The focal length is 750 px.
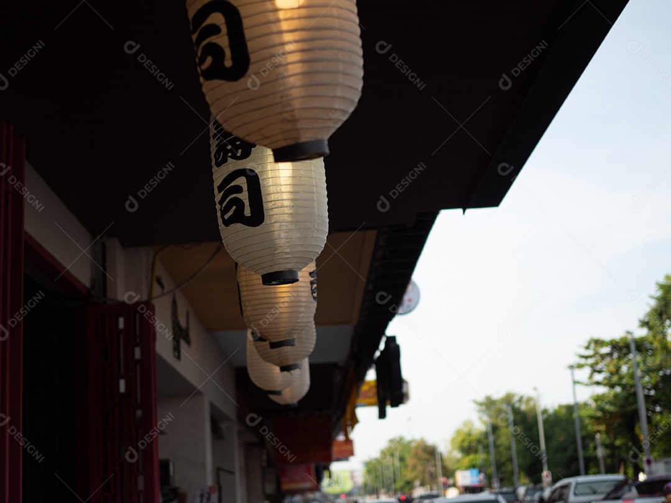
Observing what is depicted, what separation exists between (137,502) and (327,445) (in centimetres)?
1513

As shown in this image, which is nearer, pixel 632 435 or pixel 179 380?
pixel 179 380

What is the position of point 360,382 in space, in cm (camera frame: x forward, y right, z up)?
(1508, 50, -263)

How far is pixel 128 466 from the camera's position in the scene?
21.1 feet

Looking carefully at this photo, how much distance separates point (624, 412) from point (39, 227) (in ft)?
124

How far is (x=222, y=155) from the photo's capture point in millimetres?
3699

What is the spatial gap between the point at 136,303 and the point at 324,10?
15.9 ft

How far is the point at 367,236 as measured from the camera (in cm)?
896

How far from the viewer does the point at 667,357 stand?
36344 millimetres

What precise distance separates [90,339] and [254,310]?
2254 mm

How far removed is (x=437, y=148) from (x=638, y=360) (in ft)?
119

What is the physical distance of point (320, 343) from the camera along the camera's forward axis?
14820mm

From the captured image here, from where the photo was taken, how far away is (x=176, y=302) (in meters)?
9.90

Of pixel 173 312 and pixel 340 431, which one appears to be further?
pixel 340 431

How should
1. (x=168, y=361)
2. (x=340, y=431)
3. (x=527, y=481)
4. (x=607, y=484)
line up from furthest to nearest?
(x=527, y=481) > (x=340, y=431) > (x=607, y=484) > (x=168, y=361)

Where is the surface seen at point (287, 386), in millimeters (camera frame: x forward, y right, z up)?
(7562, -477, -1357)

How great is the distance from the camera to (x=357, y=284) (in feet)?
35.2

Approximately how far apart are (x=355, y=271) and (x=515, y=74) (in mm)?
5491

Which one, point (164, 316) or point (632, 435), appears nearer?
point (164, 316)

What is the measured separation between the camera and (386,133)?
5.64 m

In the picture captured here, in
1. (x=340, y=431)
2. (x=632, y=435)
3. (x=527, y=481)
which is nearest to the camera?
(x=340, y=431)

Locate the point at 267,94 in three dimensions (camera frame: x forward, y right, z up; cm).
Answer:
(241, -22, 50)

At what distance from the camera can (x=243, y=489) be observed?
19172 millimetres
